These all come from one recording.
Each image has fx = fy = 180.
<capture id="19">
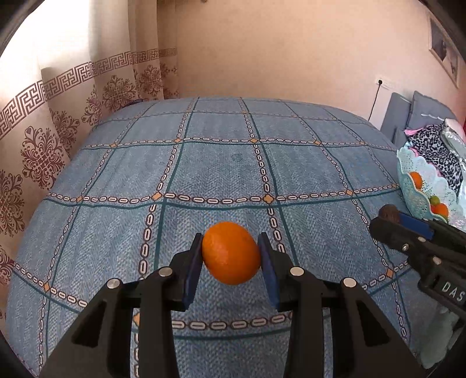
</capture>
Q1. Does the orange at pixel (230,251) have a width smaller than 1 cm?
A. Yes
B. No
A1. B

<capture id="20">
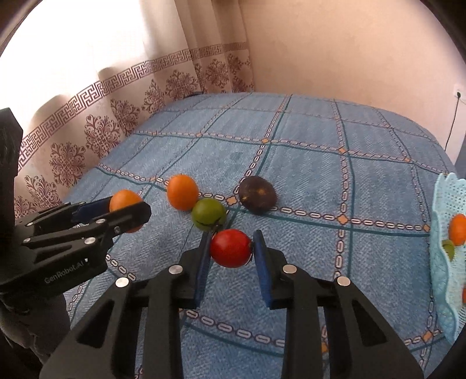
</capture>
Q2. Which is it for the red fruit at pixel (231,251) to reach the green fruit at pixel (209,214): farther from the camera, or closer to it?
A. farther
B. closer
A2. A

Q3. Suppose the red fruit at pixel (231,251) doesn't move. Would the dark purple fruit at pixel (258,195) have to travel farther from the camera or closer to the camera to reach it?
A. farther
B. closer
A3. B

